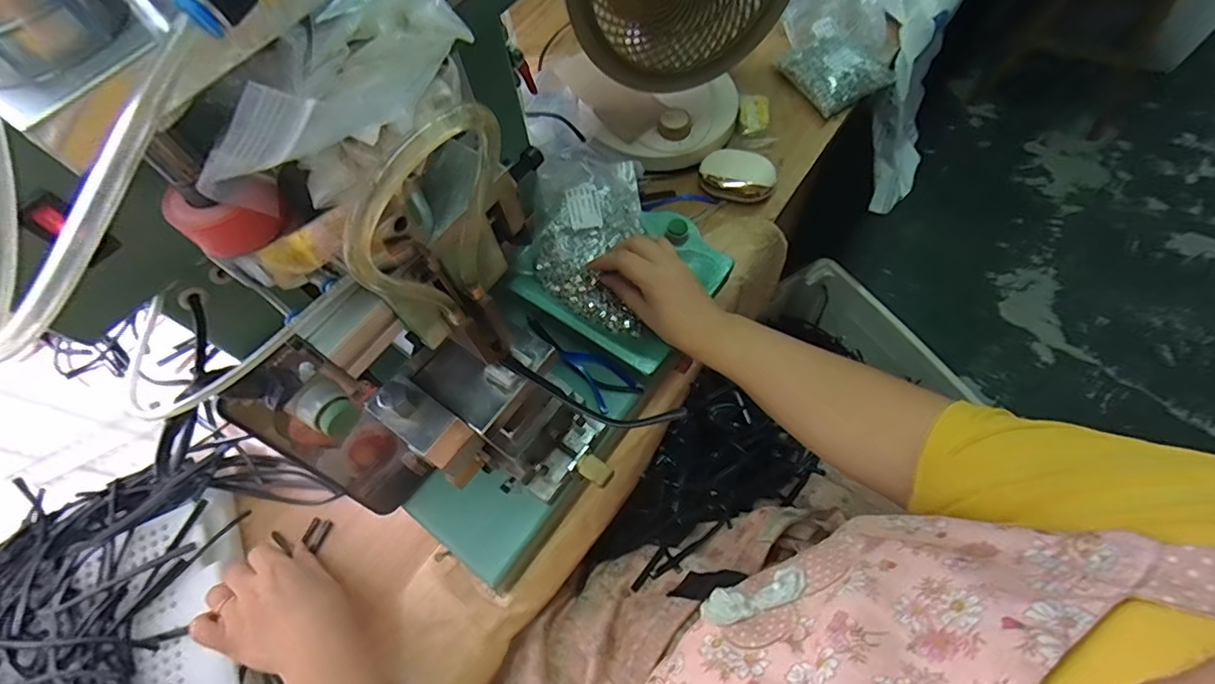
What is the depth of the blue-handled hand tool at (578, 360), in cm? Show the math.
Edges: (528, 318), (607, 412)
Actual size parallel to the image plane ≈ 11.6 cm
Size in pixels = √((607 − 528)² + (412 − 318)²) = 123 px
Focal length ≈ 530 px
Distance from the camera = focal length × actual size / size in pixels = 530 × 11.6 / 123 = 50.0 cm
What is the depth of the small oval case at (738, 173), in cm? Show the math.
Edges: (698, 168), (777, 181)
Actual size parallel to the image plane ≈ 9.5 cm
Size in pixels = √((777 − 698)² + (181 − 168)²) = 80 px
Distance from the camera = focal length × actual size / size in pixels = 530 × 9.5 / 80 = 62.9 cm
